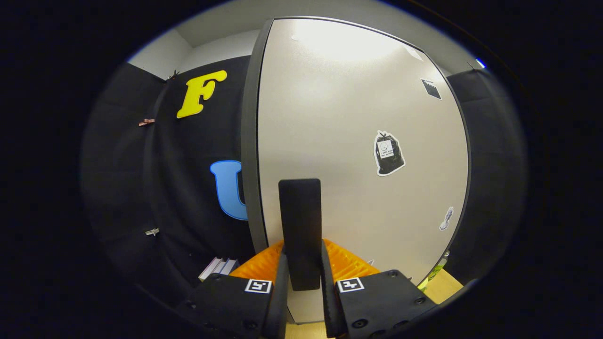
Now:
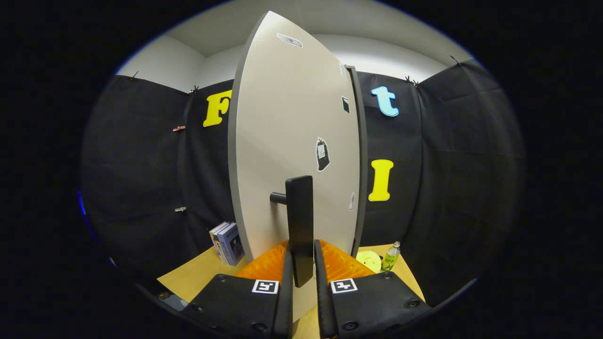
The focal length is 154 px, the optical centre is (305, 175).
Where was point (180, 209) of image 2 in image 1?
[152, 232]
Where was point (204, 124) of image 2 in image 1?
[179, 115]
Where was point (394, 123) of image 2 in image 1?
hidden
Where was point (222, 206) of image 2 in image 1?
[204, 227]
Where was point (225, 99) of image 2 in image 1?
[210, 81]
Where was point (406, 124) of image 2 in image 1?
hidden
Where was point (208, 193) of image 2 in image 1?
[185, 210]
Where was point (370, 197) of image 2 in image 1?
hidden
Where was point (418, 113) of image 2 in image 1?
hidden
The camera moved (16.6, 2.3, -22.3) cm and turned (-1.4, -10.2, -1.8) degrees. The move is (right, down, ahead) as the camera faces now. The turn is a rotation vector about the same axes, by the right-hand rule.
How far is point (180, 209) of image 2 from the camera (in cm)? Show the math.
Match in image 1: (152, 232)
Lens distortion: too large to triangulate
Depth by eye: about 80.4 cm
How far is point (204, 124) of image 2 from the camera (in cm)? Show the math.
Match in image 1: (179, 115)
Lens distortion: too large to triangulate
Depth by eye: about 83.0 cm
